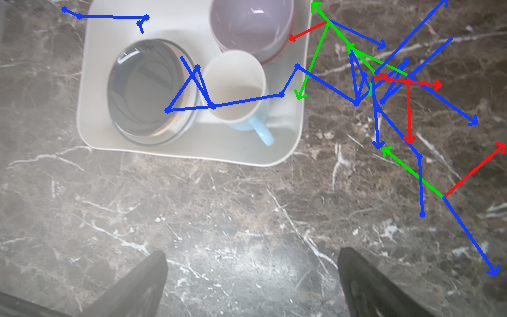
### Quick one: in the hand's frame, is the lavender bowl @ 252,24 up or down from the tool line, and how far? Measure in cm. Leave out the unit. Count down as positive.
-13.5

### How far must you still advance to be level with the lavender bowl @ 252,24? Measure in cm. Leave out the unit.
27.0

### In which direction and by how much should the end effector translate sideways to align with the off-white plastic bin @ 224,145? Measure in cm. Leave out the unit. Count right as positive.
-4.9

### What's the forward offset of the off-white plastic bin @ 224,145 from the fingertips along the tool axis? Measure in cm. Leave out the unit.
23.3

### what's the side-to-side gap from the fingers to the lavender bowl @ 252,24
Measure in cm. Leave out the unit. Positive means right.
0.2

